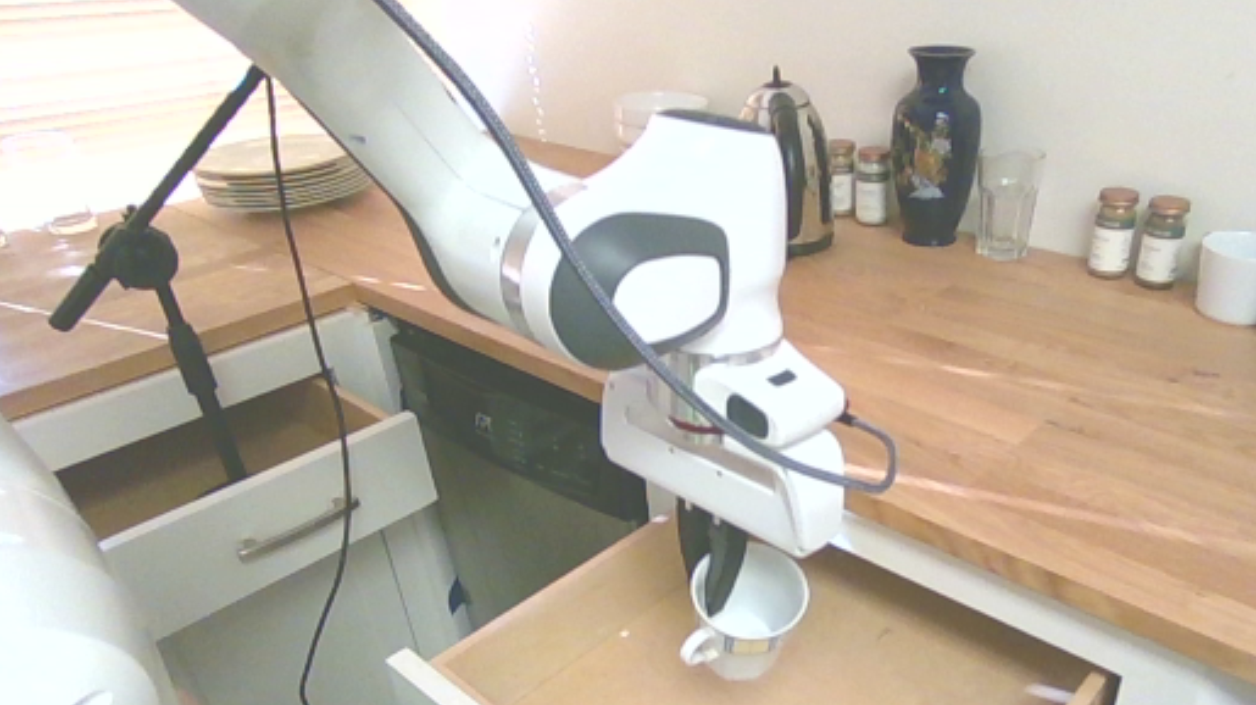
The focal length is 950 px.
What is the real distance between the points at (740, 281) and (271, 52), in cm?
25.8
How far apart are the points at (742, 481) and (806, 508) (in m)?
0.055
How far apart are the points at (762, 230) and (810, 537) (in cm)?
18.8
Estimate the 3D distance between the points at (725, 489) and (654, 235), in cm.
19.8
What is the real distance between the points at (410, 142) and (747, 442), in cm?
24.8
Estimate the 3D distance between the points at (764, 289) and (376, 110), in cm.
22.6
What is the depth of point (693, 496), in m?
0.657
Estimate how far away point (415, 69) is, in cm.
48.8
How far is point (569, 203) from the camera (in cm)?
49.1
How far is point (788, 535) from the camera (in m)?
0.604
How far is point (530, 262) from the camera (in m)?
0.489
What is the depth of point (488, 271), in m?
0.518
